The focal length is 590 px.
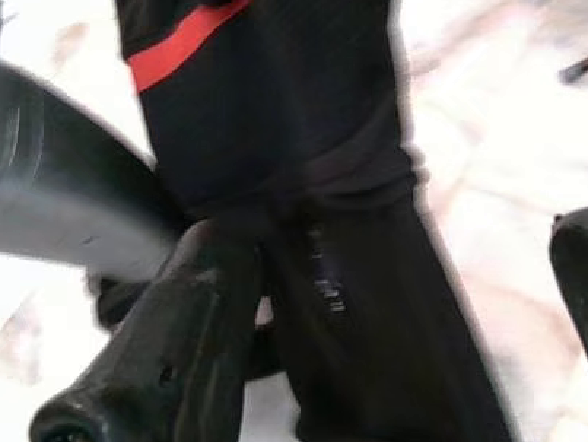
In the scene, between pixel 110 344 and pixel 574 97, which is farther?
pixel 574 97

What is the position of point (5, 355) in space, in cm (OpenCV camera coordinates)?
(-40.2, 18.7, 86.8)

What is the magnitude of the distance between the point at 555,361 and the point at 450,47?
55.8 cm

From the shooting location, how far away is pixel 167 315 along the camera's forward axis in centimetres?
7.0

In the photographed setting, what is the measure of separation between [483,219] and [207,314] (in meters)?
0.85

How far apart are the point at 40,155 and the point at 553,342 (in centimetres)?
71.7

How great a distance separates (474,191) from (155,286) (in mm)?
867

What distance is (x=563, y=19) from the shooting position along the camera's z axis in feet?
3.35

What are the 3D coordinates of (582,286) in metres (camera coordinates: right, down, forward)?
(0.045, 0.010, 0.089)

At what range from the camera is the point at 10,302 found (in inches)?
35.29

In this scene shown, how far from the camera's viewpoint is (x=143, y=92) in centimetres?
25.3

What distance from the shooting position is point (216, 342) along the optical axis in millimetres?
71

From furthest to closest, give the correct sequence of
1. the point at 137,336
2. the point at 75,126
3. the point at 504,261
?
the point at 504,261 > the point at 75,126 > the point at 137,336

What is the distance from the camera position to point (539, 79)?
966mm

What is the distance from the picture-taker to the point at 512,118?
3.074ft

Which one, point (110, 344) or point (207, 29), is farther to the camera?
point (207, 29)

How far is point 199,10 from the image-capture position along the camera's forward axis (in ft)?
0.64

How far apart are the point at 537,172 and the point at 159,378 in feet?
3.02

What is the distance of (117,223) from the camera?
1.120 feet

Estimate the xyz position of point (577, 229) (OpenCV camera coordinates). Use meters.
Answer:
(0.045, 0.001, 0.090)

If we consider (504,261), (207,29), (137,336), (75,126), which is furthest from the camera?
(504,261)

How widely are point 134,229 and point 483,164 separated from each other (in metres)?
0.69
